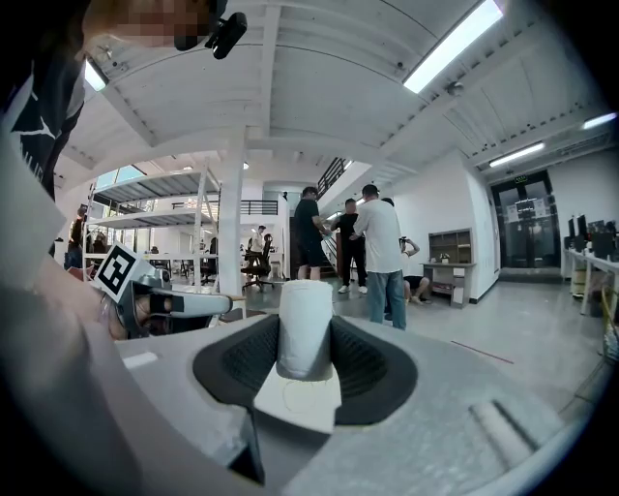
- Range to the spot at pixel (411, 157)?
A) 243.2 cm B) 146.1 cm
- A)
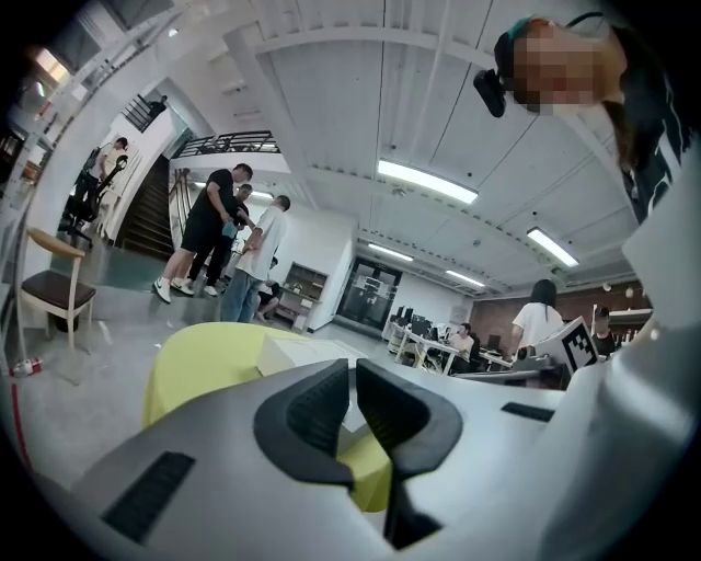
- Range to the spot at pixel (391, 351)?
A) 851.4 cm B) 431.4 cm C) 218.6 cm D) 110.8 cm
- B)
